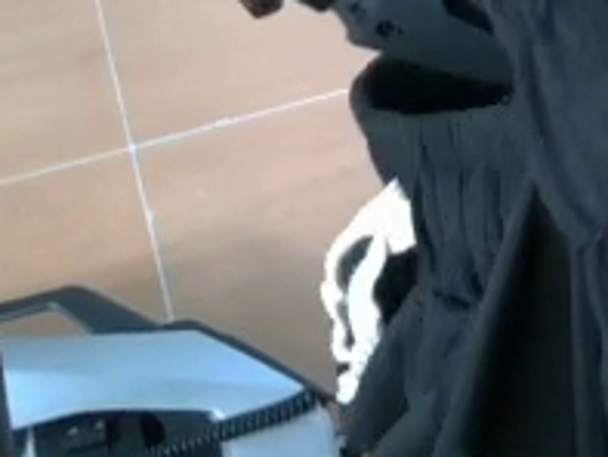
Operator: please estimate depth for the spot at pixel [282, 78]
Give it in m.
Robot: 1.46 m
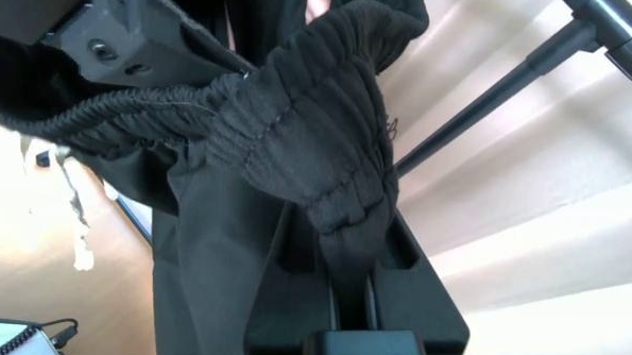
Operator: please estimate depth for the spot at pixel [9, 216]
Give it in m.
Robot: 1.00 m
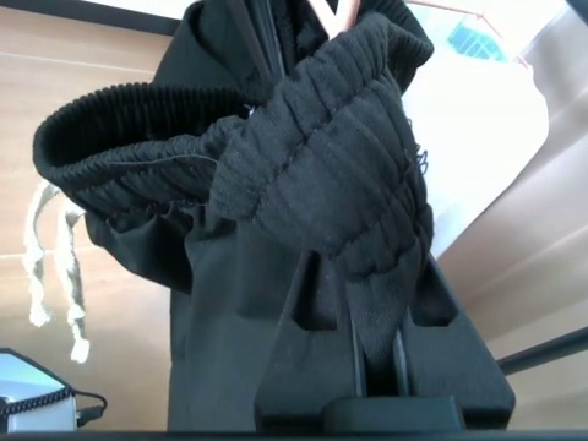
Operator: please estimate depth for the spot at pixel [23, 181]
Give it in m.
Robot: 1.30 m
